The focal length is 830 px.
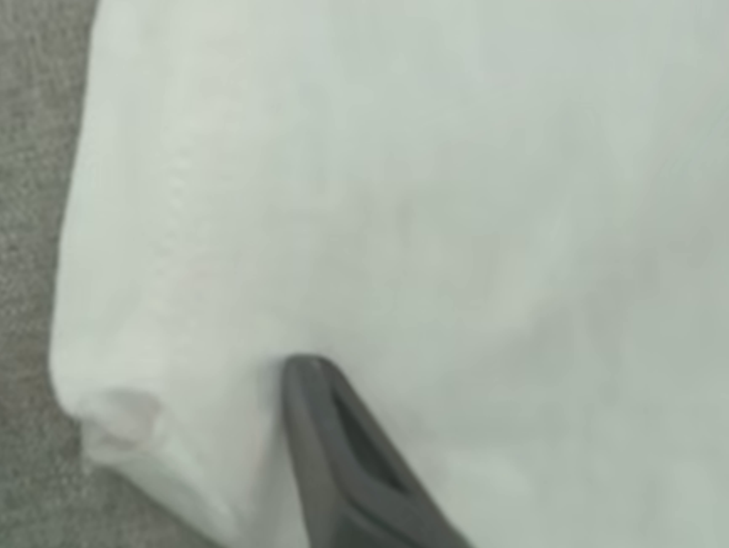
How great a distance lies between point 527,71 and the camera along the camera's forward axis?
105 mm

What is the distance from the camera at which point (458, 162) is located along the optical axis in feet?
0.333

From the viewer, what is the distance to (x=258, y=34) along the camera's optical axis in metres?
0.097

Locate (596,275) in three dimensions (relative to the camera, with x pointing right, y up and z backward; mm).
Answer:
(25, 0, -105)

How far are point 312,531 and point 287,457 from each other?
0.012 meters

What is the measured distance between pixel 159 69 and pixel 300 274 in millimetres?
29

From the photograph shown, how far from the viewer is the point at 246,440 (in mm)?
97

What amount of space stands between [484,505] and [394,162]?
0.041 meters

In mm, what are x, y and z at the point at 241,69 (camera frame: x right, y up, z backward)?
(-14, 23, -96)

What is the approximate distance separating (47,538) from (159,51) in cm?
5.8

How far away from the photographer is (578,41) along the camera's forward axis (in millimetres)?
106

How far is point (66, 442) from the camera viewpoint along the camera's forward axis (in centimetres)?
9.0

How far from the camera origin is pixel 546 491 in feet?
0.343

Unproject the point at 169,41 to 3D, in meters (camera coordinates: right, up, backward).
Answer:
(-0.022, 0.027, -0.095)

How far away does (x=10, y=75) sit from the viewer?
0.298 ft

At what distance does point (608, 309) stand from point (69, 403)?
0.062m

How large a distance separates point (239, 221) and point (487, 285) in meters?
0.029

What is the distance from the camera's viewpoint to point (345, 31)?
0.100 m
